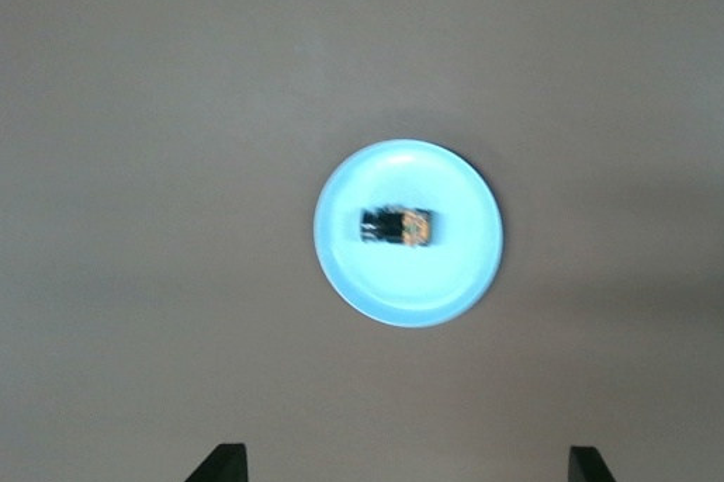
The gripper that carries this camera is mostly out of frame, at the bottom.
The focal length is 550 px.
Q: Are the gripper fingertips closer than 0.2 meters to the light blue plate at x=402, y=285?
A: No
